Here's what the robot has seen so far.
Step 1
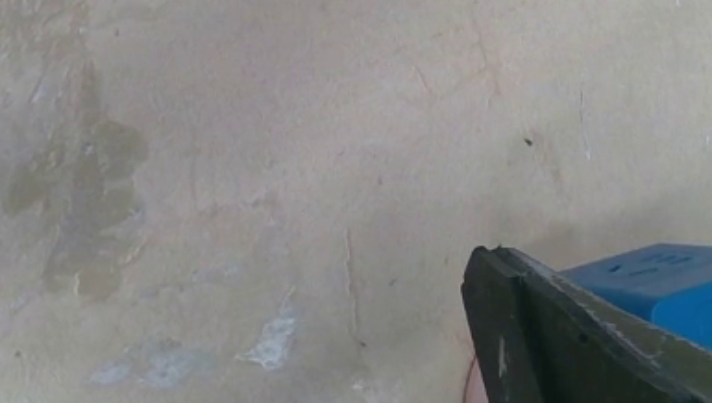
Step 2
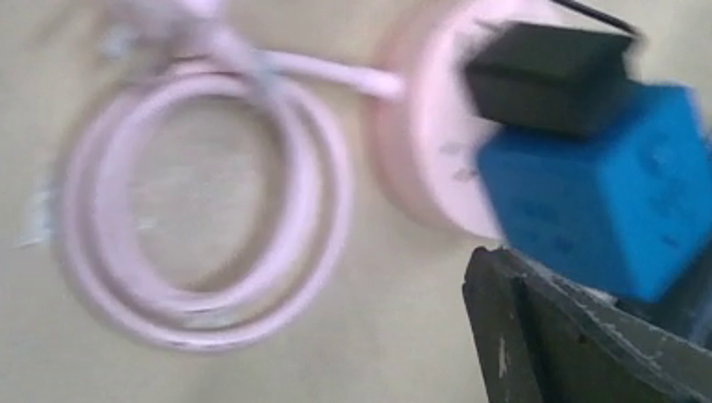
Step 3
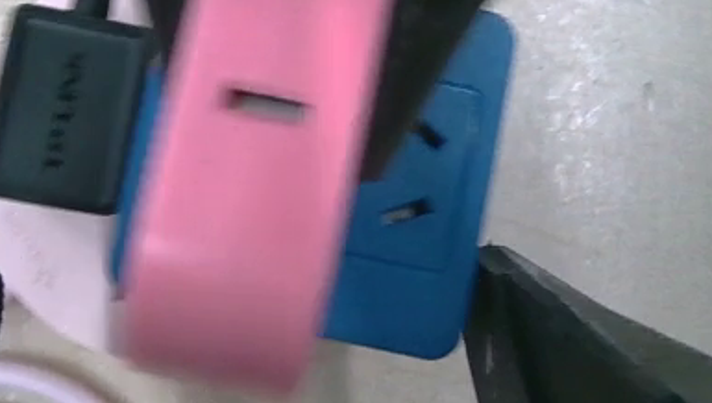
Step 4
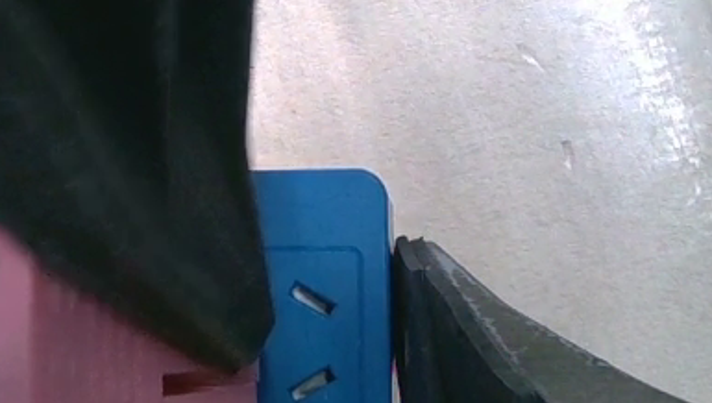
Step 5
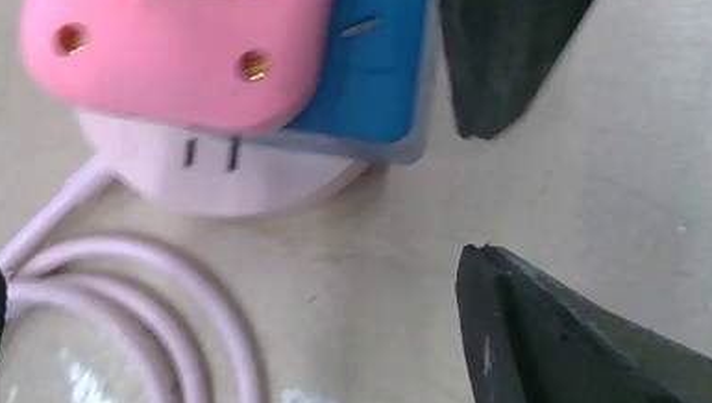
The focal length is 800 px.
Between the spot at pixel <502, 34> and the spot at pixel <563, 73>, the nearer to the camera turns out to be the spot at pixel <502, 34>.
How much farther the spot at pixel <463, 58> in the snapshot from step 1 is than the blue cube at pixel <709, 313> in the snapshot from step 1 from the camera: 72 millimeters.
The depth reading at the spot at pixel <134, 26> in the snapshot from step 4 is 73 millimeters.
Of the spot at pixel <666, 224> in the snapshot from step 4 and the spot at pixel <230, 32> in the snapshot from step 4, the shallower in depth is the spot at pixel <230, 32> in the snapshot from step 4.
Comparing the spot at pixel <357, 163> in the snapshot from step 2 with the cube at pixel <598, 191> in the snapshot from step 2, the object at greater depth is the spot at pixel <357, 163> in the snapshot from step 2.
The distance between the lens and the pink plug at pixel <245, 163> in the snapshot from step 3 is 66 millimeters.
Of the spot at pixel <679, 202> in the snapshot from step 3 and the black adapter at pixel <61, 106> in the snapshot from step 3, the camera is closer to the black adapter at pixel <61, 106> in the snapshot from step 3.
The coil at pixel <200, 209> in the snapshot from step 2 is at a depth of 278 millimeters.
